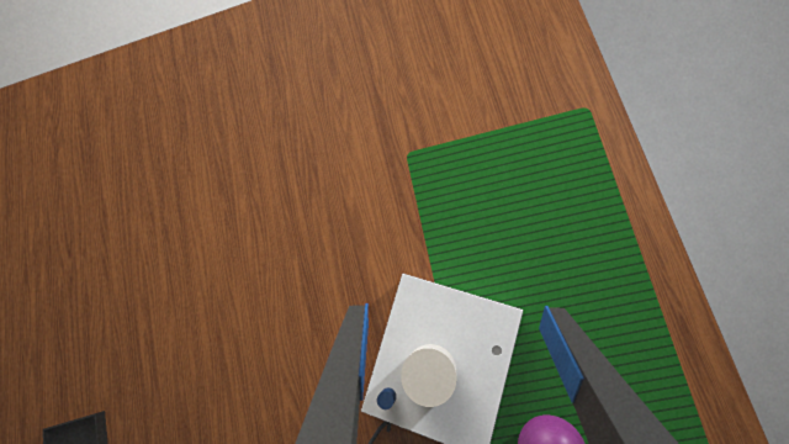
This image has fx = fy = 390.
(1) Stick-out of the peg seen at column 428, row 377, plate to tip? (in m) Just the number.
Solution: 0.03
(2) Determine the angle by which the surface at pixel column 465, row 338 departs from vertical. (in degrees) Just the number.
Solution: 90
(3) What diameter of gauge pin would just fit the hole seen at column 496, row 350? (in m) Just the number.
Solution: 0.01
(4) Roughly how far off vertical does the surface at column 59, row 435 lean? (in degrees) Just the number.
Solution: 89
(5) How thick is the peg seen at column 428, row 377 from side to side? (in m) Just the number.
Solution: 0.05
